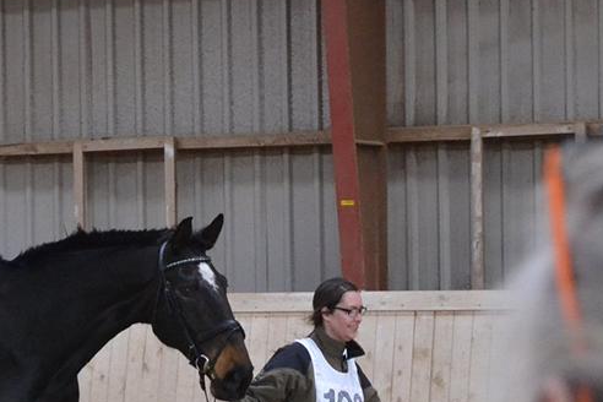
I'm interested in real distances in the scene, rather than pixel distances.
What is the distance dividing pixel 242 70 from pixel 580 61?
2616 mm

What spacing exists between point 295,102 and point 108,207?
175cm

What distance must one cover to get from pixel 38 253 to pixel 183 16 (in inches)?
214

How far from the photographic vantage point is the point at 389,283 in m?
12.2

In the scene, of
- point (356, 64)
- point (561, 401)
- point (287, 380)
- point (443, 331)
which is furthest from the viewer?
point (356, 64)

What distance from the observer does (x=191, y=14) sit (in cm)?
1277

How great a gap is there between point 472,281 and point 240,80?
2.43 meters

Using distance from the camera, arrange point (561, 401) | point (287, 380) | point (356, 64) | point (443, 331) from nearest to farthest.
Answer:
point (561, 401)
point (287, 380)
point (443, 331)
point (356, 64)

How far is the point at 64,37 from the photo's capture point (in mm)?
13046

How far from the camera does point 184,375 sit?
9.54m

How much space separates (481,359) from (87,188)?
473cm

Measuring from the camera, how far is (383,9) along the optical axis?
1221 cm

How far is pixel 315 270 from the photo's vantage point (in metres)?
12.4

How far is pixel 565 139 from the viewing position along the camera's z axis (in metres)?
12.2

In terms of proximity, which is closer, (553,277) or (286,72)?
(553,277)

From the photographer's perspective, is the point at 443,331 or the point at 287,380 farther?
the point at 443,331

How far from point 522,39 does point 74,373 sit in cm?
577

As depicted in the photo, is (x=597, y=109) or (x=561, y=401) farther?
(x=597, y=109)

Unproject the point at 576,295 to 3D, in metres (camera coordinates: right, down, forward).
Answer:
(0.17, 0.06, 0.99)

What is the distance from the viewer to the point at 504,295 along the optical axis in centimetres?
109

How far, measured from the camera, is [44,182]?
12996 millimetres

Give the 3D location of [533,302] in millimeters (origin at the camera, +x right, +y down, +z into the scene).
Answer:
(148, 65, 1027)

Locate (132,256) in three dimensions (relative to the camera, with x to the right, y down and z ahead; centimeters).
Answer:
(-80, 26, 755)
